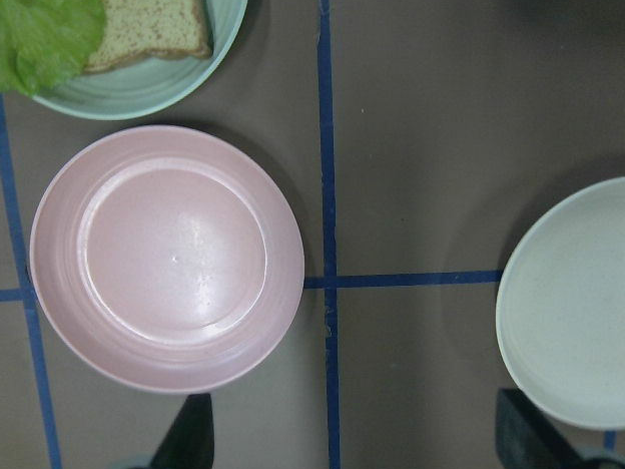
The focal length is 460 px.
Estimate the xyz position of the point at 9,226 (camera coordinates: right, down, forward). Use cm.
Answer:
(-22.9, -0.6, 35.1)

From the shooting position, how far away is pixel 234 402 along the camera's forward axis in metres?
0.381

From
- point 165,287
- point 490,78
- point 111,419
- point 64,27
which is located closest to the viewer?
point 64,27

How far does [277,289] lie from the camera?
0.360 meters

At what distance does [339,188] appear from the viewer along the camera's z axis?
0.347 meters

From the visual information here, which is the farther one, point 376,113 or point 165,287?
point 165,287

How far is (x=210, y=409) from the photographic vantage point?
146 mm

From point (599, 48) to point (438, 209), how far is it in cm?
15.9

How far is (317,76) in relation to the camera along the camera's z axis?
331mm

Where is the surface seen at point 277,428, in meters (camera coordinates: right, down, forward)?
(-0.029, 0.162, 0.387)

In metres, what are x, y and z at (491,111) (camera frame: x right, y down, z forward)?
(0.130, -0.089, 0.336)

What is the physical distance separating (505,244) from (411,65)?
15.2cm

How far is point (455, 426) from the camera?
387 millimetres

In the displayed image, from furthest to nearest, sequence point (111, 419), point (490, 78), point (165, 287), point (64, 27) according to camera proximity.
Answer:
1. point (111, 419)
2. point (165, 287)
3. point (490, 78)
4. point (64, 27)

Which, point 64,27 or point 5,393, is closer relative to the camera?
point 64,27

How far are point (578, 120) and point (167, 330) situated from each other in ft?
1.142

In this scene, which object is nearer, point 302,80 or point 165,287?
point 302,80

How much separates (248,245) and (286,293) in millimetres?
48

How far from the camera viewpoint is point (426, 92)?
1.093ft

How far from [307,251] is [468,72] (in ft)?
0.570

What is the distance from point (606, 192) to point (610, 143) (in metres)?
0.038

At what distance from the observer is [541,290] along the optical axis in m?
0.353

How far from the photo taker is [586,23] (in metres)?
0.325
